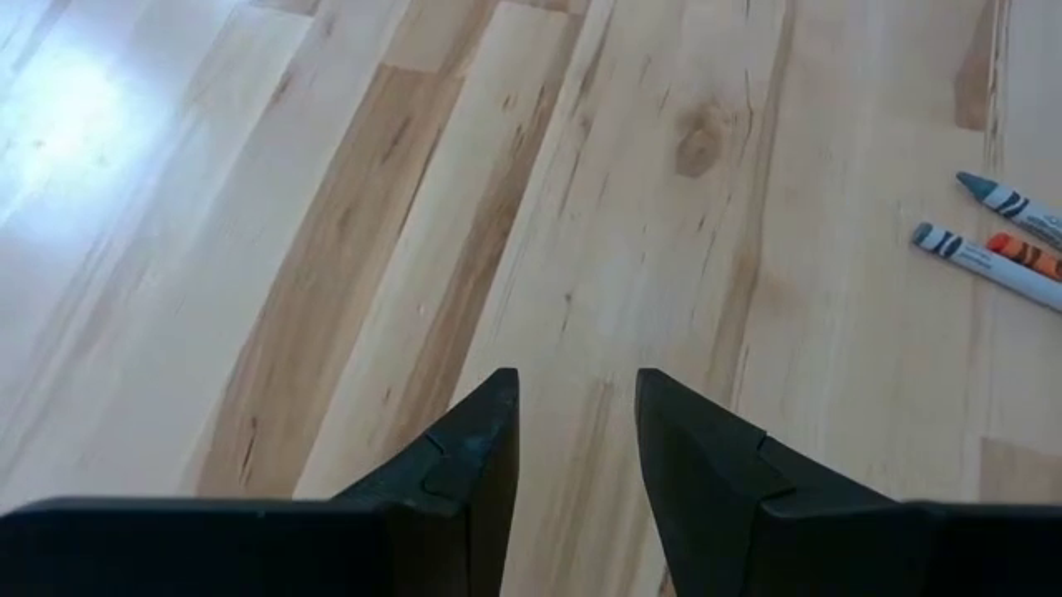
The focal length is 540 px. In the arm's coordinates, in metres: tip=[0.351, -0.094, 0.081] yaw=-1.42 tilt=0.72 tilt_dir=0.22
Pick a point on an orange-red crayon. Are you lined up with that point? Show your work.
Orange-red crayon: pixel (1013, 247)
Spot straight below the gripper: (579, 447)
Error right in the image ≈ 0.163 m
Error up in the image ≈ 0.068 m
Image right, in the arm's axes = (cos(yaw), sin(yaw)) = (cos(-1.42), sin(-1.42)) = (0.150, -0.989)
Image up, in the arm's axes = (-sin(yaw), cos(yaw)) = (0.989, 0.150)
Move = error right × image right + error up × image up = 0.163 × (0.150, -0.989) + 0.068 × (0.989, 0.150) = (0.092, -0.151) m
New position = tip + move = (0.351, -0.094) + (0.092, -0.151) = (0.443, -0.245) m
Length of the move = √(0.092² + (-0.151)²) = 0.177 m
Lined up (within 0.02 m)? 0.177 ≥ 0.02, so no
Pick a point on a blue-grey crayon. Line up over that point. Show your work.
Blue-grey crayon: pixel (1026, 213)
Spot straight below the gripper: (579, 447)
Error right in the image ≈ 0.173 m
Error up in the image ≈ 0.082 m
Image right, in the arm's axes = (cos(yaw), sin(yaw)) = (cos(-1.42), sin(-1.42)) = (0.150, -0.989)
Image up, in the arm's axes = (-sin(yaw), cos(yaw)) = (0.989, 0.150)
Move = error right × image right + error up × image up = 0.173 × (0.150, -0.989) + 0.082 × (0.989, 0.150) = (0.107, -0.159) m
New position = tip + move = (0.351, -0.094) + (0.107, -0.159) = (0.458, -0.253) m
Length of the move = √(0.107² + (-0.159)²) = 0.192 m
Lined up to begin with (within 0.02 m)? 0.192 ≥ 0.02, so no
